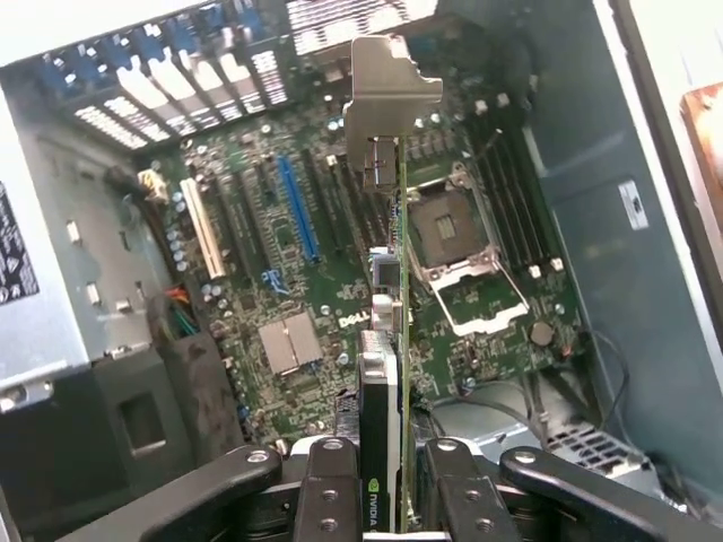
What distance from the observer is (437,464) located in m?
0.098

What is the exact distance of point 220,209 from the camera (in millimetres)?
377

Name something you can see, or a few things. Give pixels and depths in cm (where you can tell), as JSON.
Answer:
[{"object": "gpu", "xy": [391, 339]}, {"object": "motherboard", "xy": [294, 294], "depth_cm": 38.4}]

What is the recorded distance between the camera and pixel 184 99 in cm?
32.3

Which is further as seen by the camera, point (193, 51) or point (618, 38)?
point (193, 51)

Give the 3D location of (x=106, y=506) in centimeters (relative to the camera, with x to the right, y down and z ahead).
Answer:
(-13.5, 12.3, 23.5)

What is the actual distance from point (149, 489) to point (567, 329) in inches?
13.41

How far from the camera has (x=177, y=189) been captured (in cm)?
38.2

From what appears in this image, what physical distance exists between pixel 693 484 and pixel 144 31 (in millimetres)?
466

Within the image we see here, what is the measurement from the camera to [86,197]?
289 mm

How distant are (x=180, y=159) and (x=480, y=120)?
26.3 cm

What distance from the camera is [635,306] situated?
0.311 metres

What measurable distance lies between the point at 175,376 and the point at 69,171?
0.482ft

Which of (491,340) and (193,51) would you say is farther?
(491,340)

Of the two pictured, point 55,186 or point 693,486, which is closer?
point 55,186

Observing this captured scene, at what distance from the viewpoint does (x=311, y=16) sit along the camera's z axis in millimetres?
302

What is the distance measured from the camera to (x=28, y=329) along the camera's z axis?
0.234 metres

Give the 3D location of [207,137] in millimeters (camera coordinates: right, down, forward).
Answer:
(-133, -121, 384)
